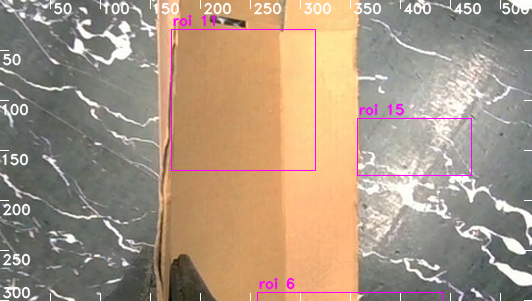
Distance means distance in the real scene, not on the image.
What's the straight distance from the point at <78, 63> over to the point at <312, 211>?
0.182 metres

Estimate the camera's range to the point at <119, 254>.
0.351 metres

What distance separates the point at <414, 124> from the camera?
0.354 metres

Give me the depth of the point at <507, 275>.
0.356 metres

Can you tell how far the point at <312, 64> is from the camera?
0.341 metres

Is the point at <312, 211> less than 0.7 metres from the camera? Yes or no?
yes

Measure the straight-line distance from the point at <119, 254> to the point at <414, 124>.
0.209 metres

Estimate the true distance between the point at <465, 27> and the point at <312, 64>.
0.095 metres

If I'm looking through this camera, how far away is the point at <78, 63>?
0.349 metres

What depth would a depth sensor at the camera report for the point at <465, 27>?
0.354 metres

